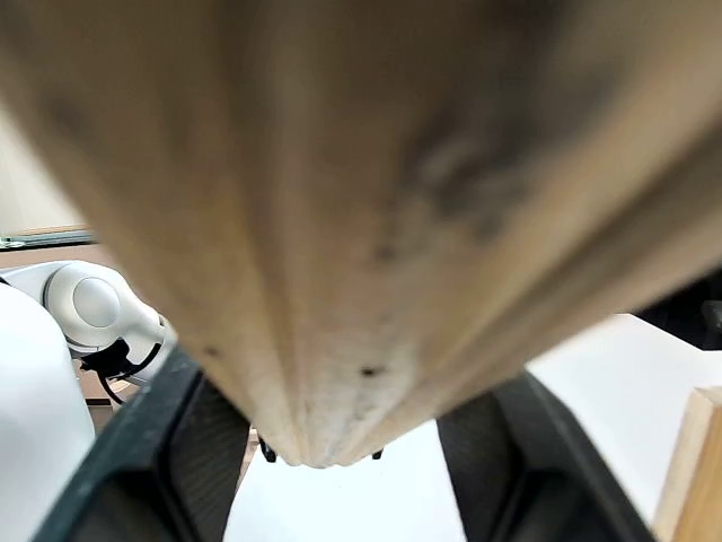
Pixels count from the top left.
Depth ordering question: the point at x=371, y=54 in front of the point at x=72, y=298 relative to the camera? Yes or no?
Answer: Yes
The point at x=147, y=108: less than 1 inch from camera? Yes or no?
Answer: No
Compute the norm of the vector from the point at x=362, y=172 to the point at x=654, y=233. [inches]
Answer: 1.9 inches
